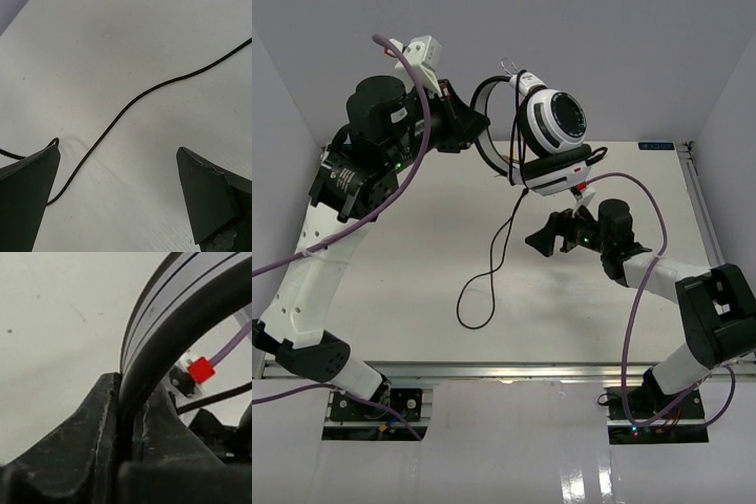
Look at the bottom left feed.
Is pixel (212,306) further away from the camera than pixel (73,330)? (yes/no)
no

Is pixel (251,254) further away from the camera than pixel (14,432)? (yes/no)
no

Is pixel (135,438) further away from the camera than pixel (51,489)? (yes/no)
yes

